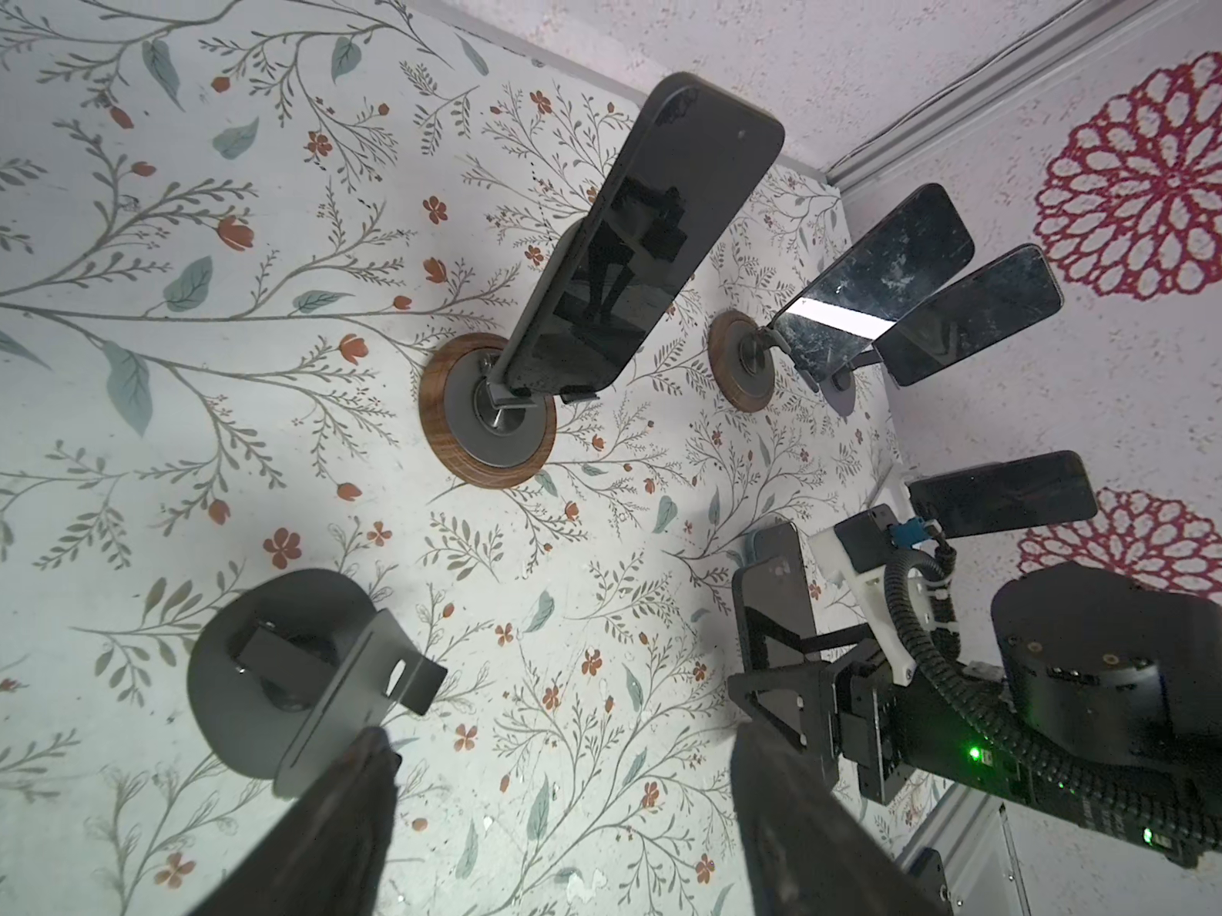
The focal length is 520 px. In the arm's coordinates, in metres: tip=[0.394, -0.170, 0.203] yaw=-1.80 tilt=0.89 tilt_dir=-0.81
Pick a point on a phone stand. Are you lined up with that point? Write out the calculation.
Phone stand: pixel (303, 662)
Going straight down, the gripper lands at: (379, 674)
Gap right in the picture ≈ -0.020 m
Gap up in the picture ≈ 0.002 m
Picture right, in the arm's axes = (cos(yaw), sin(yaw)) = (cos(-1.80), sin(-1.80)) = (-0.227, -0.974)
Picture up, in the arm's axes = (-sin(yaw), cos(yaw)) = (0.974, -0.227)
Move = gap right × picture right + gap up × picture up = -0.020 × (-0.227, -0.974) + 0.002 × (0.974, -0.227) = (0.006, 0.019) m
New position = tip + move = (0.394, -0.170) + (0.006, 0.019) = (0.400, -0.151) m
Distance to move = √(0.006² + 0.019²) = 0.01992 m
Lined up (within 0.02 m)? 0.01992 < 0.02, so yes
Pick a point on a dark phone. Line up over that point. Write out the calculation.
Dark phone: pixel (699, 152)
Going straight down, the gripper lands at: (379, 674)
Gap right in the picture ≈ 0.071 m
Gap up in the picture ≈ 0.174 m
Picture right, in the arm's axes = (cos(yaw), sin(yaw)) = (cos(-1.80), sin(-1.80)) = (-0.227, -0.974)
Picture up, in the arm's axes = (-sin(yaw), cos(yaw)) = (0.974, -0.227)
Move = gap right × picture right + gap up × picture up = 0.071 × (-0.227, -0.974) + 0.174 × (0.974, -0.227) = (0.153, -0.109) m
New position = tip + move = (0.394, -0.170) + (0.153, -0.109) = (0.547, -0.279) m
Distance to move = √(0.153² + (-0.109)²) = 0.188 m
Already lined up (within 0.02 m)? 0.188 ≥ 0.02, so no
